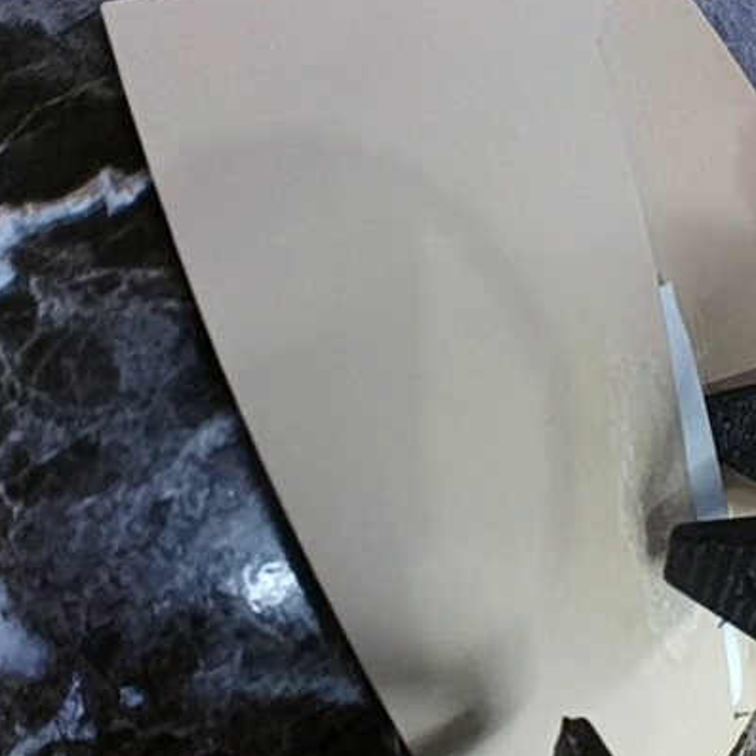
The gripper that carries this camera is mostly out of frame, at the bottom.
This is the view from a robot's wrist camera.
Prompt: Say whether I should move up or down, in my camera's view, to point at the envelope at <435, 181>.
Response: Move the hand up.

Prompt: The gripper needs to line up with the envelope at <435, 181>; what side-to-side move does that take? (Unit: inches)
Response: 0.3 inches left or so.

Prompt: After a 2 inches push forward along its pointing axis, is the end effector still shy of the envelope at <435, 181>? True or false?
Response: false

